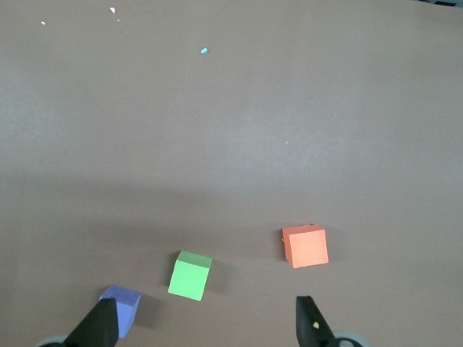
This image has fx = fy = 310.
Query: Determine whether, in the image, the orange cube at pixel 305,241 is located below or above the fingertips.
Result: above
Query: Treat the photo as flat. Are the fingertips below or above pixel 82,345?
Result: above
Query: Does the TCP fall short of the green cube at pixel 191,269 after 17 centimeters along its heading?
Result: yes
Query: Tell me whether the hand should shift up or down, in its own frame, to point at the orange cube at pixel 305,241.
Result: down
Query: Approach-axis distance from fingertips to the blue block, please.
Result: about 36.1 centimeters
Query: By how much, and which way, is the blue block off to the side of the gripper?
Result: left: 16.5 centimeters
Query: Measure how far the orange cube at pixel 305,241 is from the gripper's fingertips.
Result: about 37.5 centimeters
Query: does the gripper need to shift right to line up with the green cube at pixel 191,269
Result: no
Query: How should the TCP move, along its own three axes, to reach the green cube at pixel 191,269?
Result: left: 4.7 centimeters, down: 11.5 centimeters, forward: 34.1 centimeters
